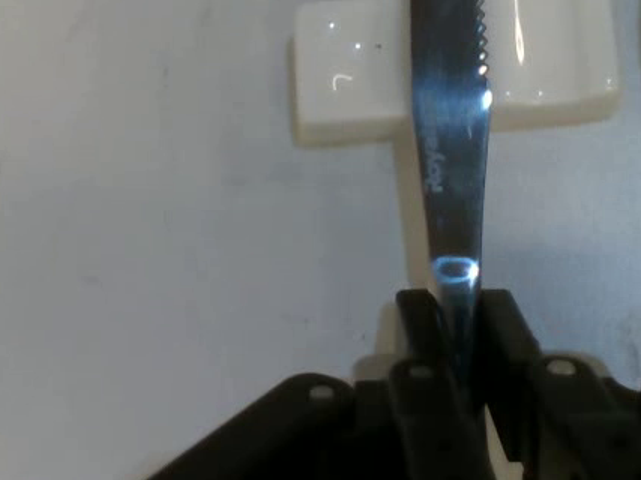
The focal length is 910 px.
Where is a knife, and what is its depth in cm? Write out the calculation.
Position in the image: (446, 51)
Endpoints: (411, 106), (491, 104)
Apparent span = √((491 - 411)² + (106 - 104)²) = 80 px
Actual span ≈ 1.5 cm
Depth = focal length · actual span / apparent span = 910 · 1.5 / 80 = 17.1 cm
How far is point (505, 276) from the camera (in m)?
0.22
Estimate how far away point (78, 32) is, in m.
0.25
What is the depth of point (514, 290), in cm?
21.5
